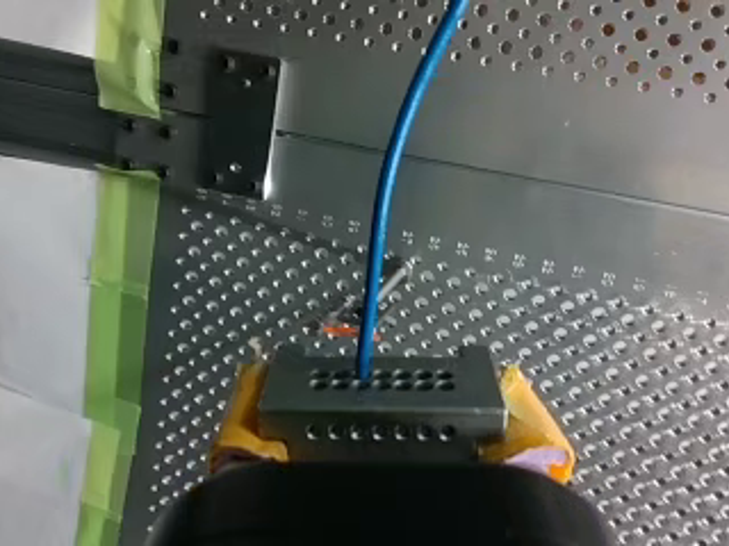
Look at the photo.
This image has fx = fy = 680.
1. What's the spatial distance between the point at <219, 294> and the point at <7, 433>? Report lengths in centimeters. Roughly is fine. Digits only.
25
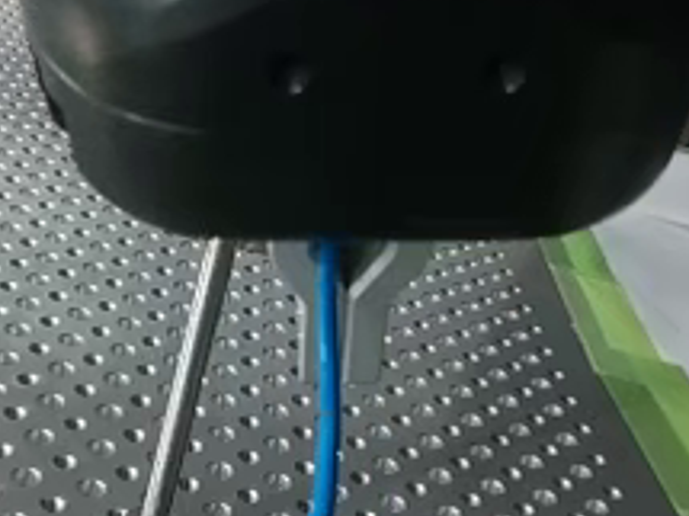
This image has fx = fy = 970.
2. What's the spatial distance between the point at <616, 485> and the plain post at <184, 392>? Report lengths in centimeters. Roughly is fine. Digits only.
20
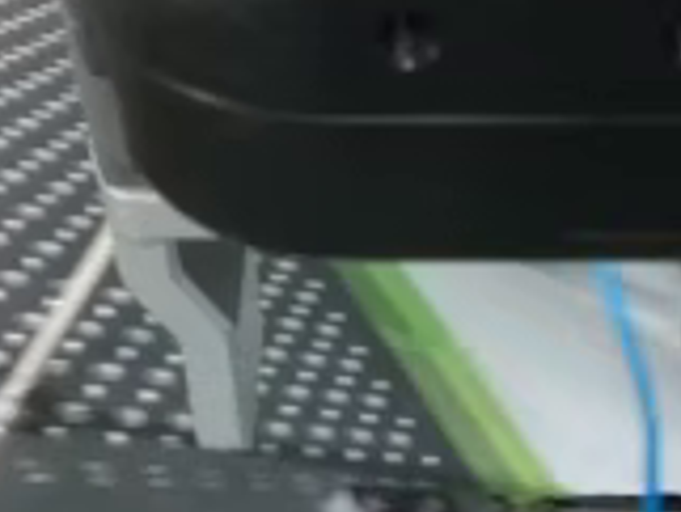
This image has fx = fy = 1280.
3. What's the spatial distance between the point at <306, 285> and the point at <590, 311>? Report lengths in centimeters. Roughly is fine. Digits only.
25
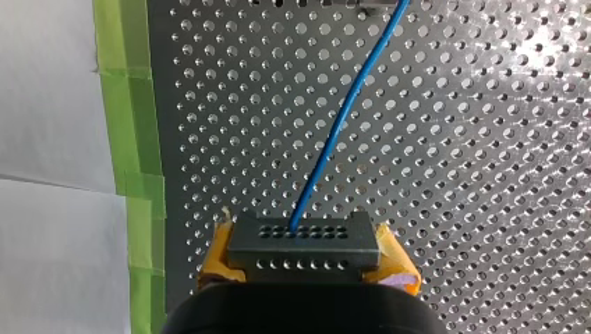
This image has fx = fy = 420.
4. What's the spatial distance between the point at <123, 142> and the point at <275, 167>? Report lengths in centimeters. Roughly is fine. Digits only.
15
